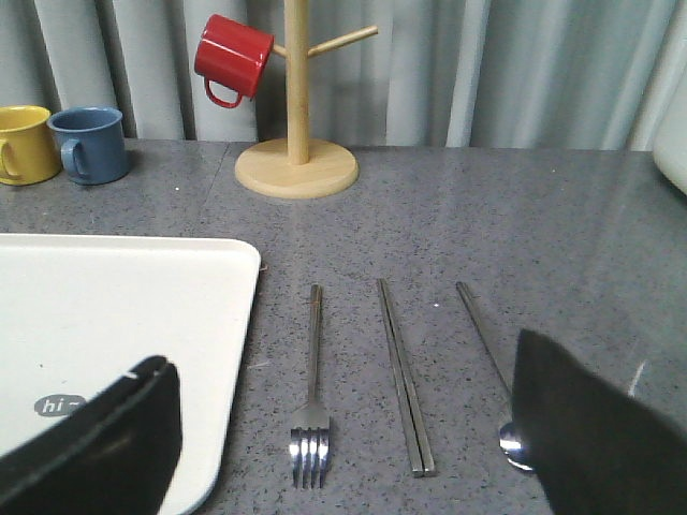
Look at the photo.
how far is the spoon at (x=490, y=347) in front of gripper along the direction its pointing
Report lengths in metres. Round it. 0.25 metres
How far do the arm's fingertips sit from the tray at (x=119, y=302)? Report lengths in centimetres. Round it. 36 centimetres
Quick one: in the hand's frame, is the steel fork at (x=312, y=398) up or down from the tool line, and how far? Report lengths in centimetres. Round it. Down: 15 centimetres
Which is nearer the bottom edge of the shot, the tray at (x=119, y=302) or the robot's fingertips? The robot's fingertips
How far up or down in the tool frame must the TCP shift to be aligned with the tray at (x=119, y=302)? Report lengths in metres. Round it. Down: 0.12 metres
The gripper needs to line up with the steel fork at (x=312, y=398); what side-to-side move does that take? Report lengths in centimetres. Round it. Left: 2 centimetres
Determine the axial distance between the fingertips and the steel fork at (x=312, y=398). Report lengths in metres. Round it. 0.20 metres
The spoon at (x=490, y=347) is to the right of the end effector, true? Yep
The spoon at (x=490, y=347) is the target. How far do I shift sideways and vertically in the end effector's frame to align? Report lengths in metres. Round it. Right: 0.11 metres and down: 0.14 metres
